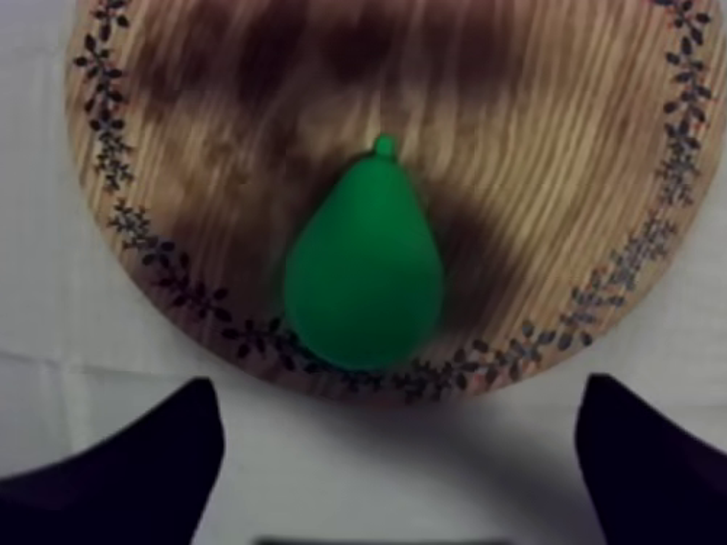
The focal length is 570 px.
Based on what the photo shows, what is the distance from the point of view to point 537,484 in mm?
270

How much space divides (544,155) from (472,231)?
46 millimetres

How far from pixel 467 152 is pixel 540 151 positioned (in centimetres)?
3.2

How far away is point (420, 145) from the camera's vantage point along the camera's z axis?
23.4 centimetres

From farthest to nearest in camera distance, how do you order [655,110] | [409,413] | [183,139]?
[409,413], [183,139], [655,110]

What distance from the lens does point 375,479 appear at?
275mm

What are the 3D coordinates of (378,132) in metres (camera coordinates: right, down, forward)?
(0.006, -0.059, 0.234)

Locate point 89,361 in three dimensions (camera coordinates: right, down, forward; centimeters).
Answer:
(-14.7, 4.7, 27.4)

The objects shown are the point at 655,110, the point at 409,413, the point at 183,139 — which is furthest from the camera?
the point at 409,413

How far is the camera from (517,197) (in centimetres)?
23.5

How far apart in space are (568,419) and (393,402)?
0.088 m

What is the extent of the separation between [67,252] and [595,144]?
0.846 ft

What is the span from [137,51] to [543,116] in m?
0.184

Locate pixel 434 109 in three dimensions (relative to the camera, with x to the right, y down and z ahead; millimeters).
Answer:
(29, -69, 230)

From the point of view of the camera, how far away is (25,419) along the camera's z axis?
0.945 ft

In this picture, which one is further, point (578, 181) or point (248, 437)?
point (248, 437)

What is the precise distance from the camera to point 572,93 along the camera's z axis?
0.222 meters

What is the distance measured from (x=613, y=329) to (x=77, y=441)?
0.972 ft

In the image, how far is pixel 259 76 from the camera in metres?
0.233

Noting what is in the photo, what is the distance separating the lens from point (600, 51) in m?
0.216

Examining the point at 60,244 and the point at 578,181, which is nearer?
the point at 578,181

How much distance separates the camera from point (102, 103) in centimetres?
23.4
